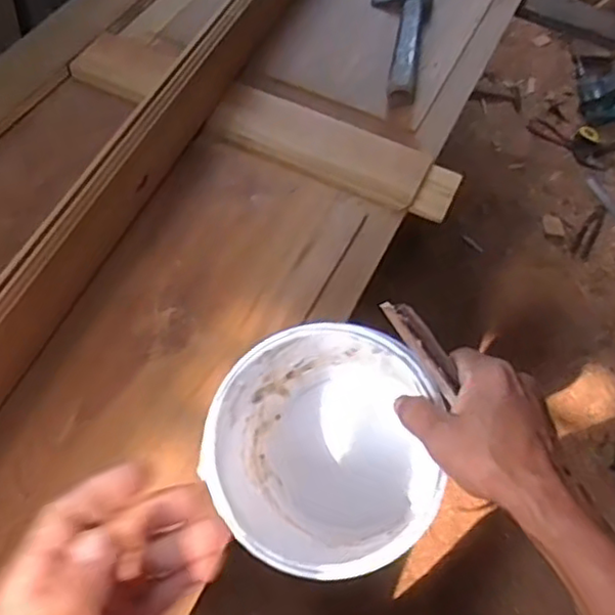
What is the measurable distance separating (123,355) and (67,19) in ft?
2.296

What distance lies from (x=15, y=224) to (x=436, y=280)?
42.85 inches

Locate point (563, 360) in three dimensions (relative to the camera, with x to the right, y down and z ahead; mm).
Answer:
(599, 123, 1627)

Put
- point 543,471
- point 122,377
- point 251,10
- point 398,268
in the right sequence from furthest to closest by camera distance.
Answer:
1. point 398,268
2. point 251,10
3. point 122,377
4. point 543,471

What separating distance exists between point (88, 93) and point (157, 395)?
508 mm

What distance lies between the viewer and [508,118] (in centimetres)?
192.0

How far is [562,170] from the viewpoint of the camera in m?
1.843

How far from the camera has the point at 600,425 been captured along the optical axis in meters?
1.475

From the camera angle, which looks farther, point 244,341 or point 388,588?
point 388,588

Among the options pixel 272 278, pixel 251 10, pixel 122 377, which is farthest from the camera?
pixel 251 10

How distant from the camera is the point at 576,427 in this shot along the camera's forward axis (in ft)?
4.857

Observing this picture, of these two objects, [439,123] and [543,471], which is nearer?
[543,471]

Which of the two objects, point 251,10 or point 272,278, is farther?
point 251,10

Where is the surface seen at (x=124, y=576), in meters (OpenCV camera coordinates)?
(-0.092, 0.135, 0.345)

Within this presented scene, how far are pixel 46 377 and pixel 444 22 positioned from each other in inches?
33.92

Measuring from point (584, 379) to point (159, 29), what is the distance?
1.150 meters

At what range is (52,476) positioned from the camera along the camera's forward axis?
0.716m

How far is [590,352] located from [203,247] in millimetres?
1071

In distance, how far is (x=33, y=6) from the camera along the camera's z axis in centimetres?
121.3

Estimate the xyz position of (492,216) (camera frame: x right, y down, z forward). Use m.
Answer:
(0.484, -0.239, 1.788)

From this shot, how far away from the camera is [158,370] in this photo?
783 mm

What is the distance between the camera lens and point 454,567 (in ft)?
4.179

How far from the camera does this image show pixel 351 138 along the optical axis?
102.1 cm
